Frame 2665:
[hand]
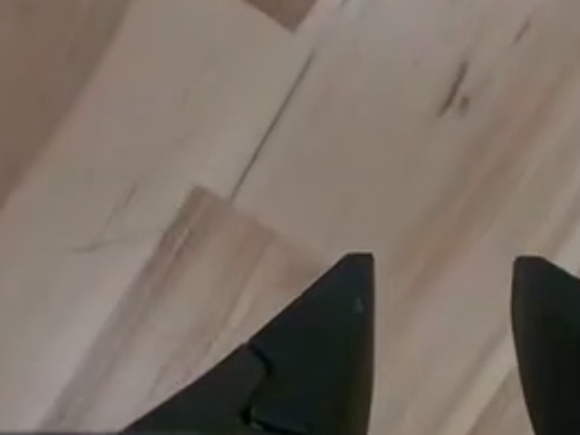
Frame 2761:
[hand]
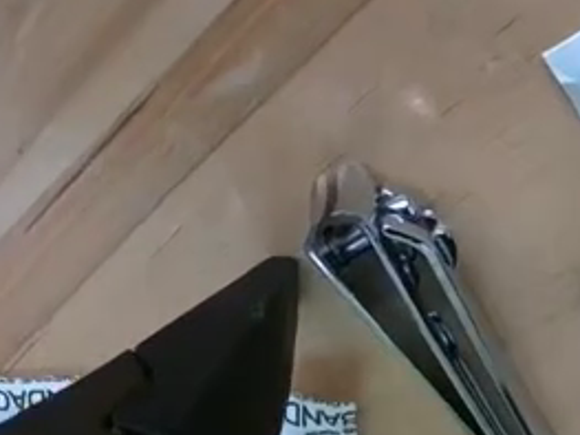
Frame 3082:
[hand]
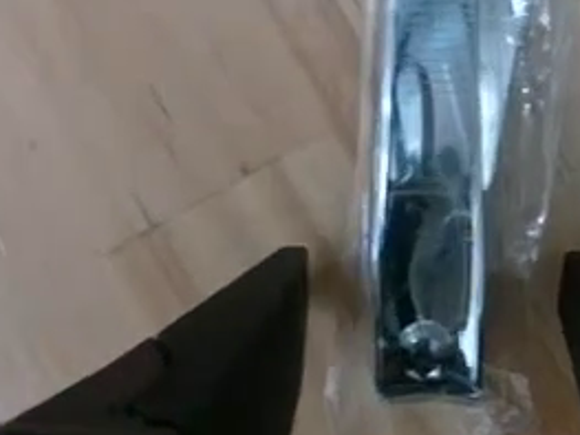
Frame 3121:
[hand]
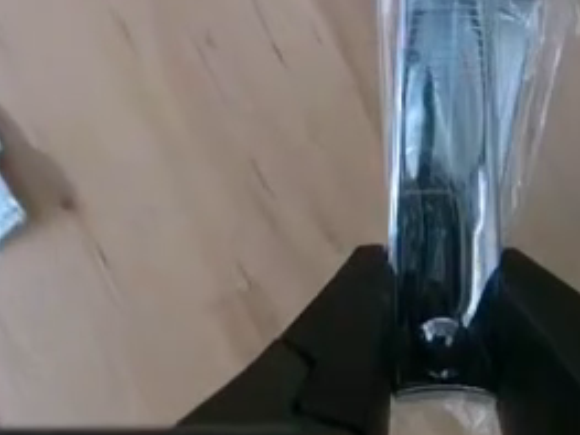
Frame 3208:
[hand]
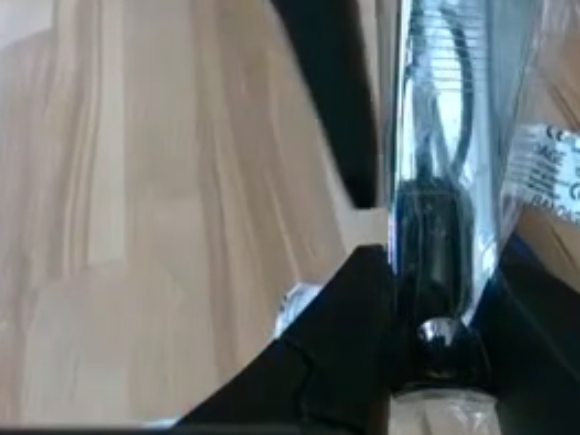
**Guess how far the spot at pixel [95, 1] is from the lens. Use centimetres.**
roughly 40.6 centimeters

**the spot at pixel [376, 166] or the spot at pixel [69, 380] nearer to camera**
the spot at pixel [376, 166]

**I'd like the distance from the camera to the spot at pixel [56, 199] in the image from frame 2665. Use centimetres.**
roughly 16.3 centimeters

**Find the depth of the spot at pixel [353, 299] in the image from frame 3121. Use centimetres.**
roughly 8.7 centimeters

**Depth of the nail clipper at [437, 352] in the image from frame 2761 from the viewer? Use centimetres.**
roughly 10.4 centimeters

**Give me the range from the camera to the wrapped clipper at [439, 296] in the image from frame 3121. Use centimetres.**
roughly 9.7 centimeters

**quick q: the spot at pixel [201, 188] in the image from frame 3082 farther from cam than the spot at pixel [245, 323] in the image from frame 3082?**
yes

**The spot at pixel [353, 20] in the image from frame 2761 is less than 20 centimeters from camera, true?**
yes

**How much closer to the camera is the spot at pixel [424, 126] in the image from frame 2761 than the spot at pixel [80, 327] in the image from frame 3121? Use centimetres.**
4.3 centimeters

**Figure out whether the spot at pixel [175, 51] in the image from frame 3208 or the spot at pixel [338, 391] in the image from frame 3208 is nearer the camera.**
the spot at pixel [338, 391] in the image from frame 3208

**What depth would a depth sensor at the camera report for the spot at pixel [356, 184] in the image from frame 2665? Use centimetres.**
roughly 16.3 centimeters

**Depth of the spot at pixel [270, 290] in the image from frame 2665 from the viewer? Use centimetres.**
roughly 16.8 centimeters

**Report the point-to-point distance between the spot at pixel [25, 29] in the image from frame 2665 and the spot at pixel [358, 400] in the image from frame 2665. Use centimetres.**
roughly 11.1 centimeters

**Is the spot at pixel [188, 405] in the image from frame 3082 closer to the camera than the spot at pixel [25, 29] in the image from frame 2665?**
yes

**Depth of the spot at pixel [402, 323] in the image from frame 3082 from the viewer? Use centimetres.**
roughly 9.9 centimeters

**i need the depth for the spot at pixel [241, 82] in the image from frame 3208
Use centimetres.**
roughly 32.7 centimeters

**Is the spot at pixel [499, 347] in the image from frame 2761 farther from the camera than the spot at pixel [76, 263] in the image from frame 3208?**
no

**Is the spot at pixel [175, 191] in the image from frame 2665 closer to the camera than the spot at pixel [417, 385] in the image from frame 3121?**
no

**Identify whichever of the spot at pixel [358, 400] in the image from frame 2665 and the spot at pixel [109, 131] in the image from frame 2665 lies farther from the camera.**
the spot at pixel [109, 131] in the image from frame 2665

